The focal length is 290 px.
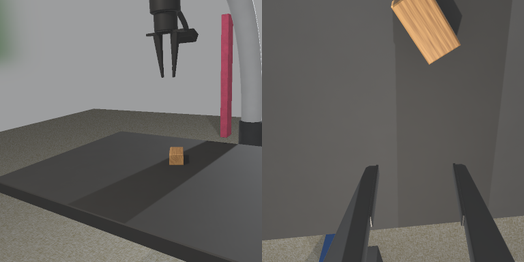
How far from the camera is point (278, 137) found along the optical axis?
384mm

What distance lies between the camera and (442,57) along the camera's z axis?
1.034ft

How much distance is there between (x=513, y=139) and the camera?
37.2cm

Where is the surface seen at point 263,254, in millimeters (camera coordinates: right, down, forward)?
(-824, 783, 1924)

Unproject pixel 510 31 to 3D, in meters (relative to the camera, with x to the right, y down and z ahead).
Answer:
(0.120, -0.103, 0.296)

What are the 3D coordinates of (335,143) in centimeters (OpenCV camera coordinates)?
(-7.5, 1.7, 38.6)

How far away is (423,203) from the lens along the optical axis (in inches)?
17.47

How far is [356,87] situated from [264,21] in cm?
11.4

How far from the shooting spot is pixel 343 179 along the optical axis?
421 mm

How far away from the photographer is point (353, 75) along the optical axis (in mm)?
331

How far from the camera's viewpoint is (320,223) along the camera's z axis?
1.566 ft

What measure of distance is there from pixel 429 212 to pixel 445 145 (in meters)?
0.130

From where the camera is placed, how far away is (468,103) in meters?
0.346

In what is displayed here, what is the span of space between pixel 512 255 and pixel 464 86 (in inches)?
73.50

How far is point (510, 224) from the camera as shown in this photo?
1691 millimetres
